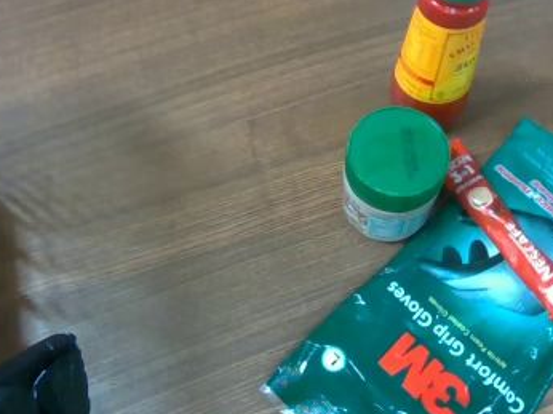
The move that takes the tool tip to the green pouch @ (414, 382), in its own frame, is 2in to the right, 7in down and 7in forward.
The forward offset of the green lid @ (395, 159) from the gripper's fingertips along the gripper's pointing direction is 9in.
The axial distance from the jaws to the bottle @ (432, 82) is 11in.
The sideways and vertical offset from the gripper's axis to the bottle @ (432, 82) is 3in to the right and 1in down.
